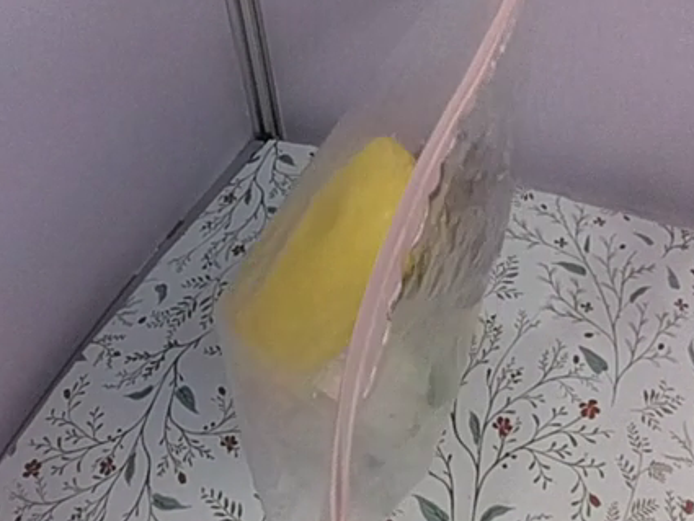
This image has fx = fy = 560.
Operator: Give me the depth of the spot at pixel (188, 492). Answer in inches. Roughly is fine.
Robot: About 15 inches.
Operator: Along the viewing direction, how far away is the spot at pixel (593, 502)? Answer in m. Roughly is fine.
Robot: About 0.36 meters.
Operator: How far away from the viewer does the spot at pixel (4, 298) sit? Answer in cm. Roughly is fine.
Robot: About 42 centimeters.
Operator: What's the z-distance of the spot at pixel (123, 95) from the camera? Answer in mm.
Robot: About 507 millimeters.
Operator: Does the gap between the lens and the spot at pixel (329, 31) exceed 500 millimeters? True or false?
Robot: True.
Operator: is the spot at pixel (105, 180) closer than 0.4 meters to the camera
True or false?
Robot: False.
